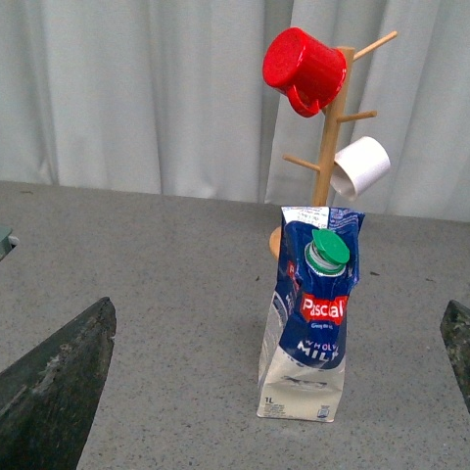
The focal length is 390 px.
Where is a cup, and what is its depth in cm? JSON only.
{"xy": [304, 69], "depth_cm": 40.7}
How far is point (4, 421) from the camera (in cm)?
6.1
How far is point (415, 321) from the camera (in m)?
0.49
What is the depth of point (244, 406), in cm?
38.2
